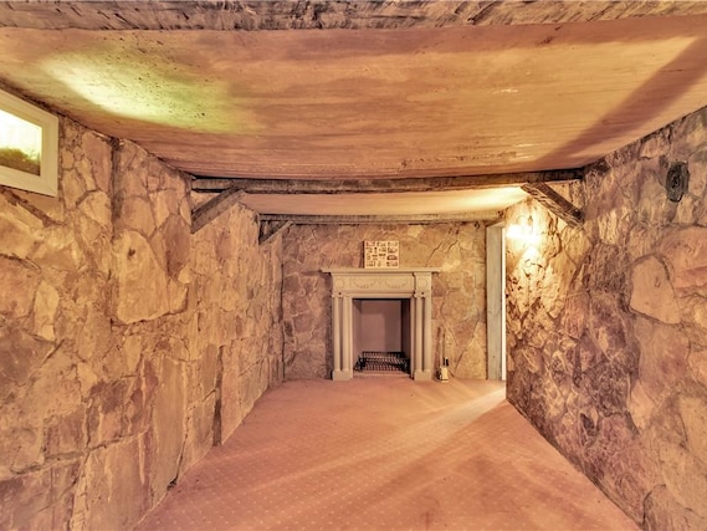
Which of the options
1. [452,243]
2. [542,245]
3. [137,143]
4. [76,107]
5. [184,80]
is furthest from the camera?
[452,243]

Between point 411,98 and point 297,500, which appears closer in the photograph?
point 411,98

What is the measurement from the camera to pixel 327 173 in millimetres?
2513

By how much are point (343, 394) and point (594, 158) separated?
3356mm

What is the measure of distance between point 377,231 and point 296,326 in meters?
1.66

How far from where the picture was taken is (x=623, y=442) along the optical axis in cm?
208

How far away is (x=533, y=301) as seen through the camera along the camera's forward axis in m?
3.38

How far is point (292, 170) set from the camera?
2443 mm

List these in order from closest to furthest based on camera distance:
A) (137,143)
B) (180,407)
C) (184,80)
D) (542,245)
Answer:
(184,80) < (137,143) < (180,407) < (542,245)

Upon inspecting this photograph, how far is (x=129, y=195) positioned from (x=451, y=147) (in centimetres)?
167

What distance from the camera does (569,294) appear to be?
2720 mm

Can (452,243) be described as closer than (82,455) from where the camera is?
No

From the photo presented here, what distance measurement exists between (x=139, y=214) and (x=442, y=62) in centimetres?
173

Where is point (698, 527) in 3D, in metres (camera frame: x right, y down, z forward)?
(1.47, 1.12, 1.57)

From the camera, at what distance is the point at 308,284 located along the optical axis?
5088 millimetres

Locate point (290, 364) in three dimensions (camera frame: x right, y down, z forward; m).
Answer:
(-0.84, 1.33, 5.08)

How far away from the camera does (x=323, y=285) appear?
200 inches

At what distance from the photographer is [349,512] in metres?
2.16

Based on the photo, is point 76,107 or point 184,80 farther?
point 76,107

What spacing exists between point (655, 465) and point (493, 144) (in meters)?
1.79

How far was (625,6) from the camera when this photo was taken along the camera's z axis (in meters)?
0.76

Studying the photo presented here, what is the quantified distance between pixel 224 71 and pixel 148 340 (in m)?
1.58

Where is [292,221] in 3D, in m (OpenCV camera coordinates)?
(-0.70, -0.50, 4.42)
